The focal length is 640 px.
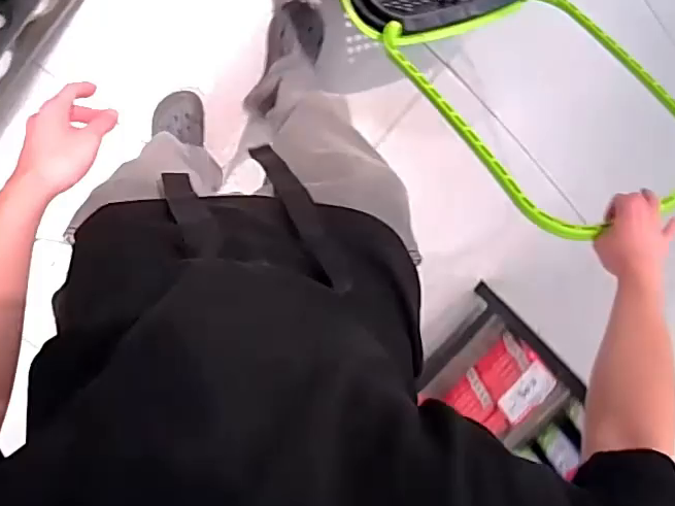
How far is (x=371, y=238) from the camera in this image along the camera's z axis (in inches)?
25.35

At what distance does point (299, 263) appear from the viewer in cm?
53.4

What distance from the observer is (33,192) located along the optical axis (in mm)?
479

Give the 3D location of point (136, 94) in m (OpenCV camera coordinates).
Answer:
(-0.442, -0.359, 1.344)

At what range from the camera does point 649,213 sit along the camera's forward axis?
27.97 inches

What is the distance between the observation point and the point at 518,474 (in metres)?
0.309

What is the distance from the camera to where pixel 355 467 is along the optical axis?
28.1cm

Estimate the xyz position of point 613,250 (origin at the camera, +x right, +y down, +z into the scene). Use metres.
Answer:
(0.323, -0.002, 0.687)

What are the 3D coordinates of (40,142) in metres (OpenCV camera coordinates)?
(-0.255, -0.098, 0.503)

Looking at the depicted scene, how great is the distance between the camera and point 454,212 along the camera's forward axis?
66.42 inches

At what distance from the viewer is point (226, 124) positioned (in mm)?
1414

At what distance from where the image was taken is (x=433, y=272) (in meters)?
1.762
